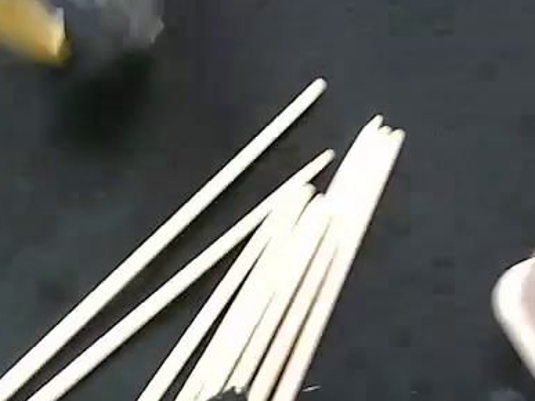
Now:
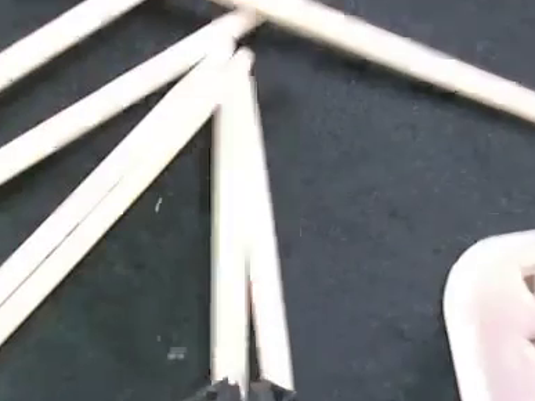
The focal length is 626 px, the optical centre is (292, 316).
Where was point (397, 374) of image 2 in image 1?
[481, 375]
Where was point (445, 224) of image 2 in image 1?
[479, 257]
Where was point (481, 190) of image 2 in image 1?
[498, 225]
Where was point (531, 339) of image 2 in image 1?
out of view
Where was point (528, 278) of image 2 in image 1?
out of view
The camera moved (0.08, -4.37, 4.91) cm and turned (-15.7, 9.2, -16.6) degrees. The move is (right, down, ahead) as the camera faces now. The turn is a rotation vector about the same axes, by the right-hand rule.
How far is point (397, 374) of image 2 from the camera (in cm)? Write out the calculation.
In image 1: (481, 375)
Lens distortion: small
Corrected for the turn = (481, 375) rotated by (15.7, -9.2, 16.6) degrees = (377, 241)
Disparity in y = 241 − 374 = -133 px
Pixels from centre = 241 − 316 = -75 px
Depth = (focal length × move down − pixels from centre × move ahead) / disparity = (626 × (-4.37) − (-75) × 4.91) / (-133) = (-2735.62 − (-368.25)) / (-133) = -2367.37 / (-133) = 17.8 cm
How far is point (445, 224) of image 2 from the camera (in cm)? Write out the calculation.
In image 1: (479, 257)
Lens distortion: small
Corrected for the turn = (479, 257) rotated by (15.7, -9.2, 16.6) degrees = (416, 127)
Disparity in y = 127 − 224 = -97 px
Pixels from centre = 127 − 316 = -189 px
Depth = (focal length × move down − pixels from centre × move ahead) / disparity = (626 × (-4.37) − (-189) × 4.91) / (-97) = (-2735.62 − (-927.99)) / (-97) = -1807.63 / (-97) = 18.6 cm
